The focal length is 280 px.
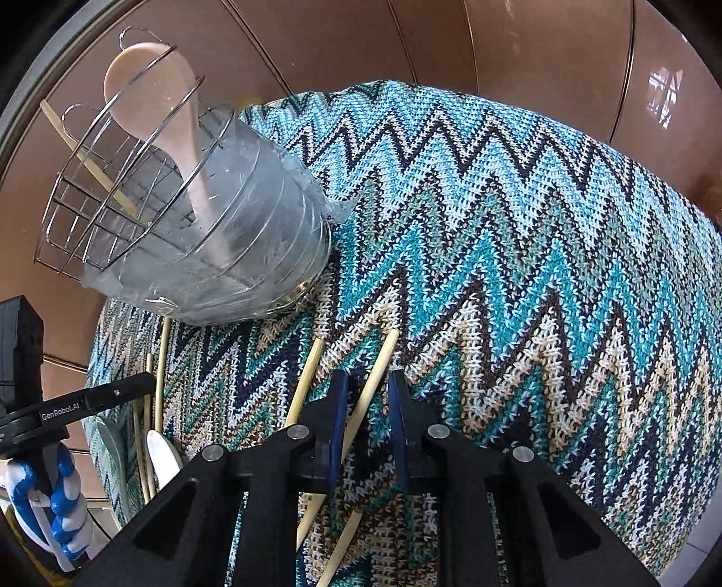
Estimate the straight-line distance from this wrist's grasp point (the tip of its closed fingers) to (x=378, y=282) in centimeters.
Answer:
5.0

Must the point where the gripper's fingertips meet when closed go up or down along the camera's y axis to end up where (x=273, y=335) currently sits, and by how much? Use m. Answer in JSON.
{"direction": "up", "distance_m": 0.021}

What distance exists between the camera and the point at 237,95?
0.27 meters

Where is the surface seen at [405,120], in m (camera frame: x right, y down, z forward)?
(0.029, -0.141, 0.174)

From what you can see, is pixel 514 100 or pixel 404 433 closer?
pixel 404 433

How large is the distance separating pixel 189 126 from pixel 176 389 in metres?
0.18

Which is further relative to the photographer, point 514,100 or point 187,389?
point 514,100

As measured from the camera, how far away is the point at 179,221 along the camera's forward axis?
78 millimetres

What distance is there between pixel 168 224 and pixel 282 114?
0.24 metres

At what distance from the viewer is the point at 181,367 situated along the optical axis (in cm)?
17.0

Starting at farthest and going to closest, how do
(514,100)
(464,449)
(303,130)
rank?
1. (514,100)
2. (303,130)
3. (464,449)

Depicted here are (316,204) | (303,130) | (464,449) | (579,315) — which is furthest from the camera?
(303,130)

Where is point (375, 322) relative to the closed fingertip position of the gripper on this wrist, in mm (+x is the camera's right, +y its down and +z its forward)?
(3, -29, 5)

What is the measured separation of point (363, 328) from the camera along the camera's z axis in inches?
5.31

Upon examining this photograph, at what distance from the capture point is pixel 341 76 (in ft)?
1.17

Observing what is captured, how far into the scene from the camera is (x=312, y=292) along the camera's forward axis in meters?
0.15

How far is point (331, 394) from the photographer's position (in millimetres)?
100

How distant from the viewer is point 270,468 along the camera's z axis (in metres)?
0.06

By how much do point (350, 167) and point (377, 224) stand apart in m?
0.06

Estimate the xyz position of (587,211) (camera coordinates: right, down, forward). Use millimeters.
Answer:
(124, -54, 113)

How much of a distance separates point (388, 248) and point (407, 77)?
56.6 centimetres

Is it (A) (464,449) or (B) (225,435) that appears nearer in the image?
(A) (464,449)

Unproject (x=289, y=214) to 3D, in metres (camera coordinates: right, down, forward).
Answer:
(-0.034, -0.041, 0.114)

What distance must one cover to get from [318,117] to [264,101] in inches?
7.28

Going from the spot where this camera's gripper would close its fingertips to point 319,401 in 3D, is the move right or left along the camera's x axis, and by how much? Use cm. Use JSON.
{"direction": "left", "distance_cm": 1.8}

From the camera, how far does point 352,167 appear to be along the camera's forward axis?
0.18m

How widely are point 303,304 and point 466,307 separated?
0.09m
